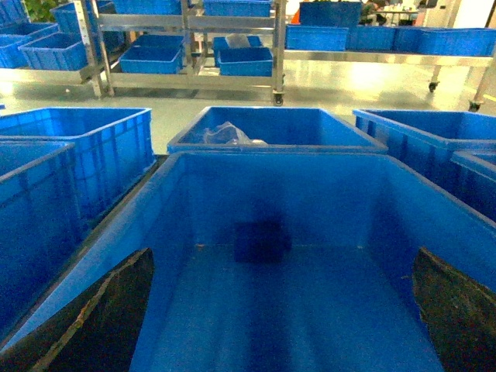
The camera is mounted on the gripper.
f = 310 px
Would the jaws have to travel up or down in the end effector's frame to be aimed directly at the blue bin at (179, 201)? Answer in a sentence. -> In gripper coordinates, pointing straight at the blue bin at (179, 201) requires the gripper to move down.
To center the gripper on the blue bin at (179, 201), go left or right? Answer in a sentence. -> Relative to the end effector, the blue bin at (179, 201) falls on the left.
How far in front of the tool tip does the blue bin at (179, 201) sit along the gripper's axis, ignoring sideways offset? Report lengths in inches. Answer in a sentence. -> The axial distance from the jaws to the blue bin at (179, 201) is 11.2 inches.
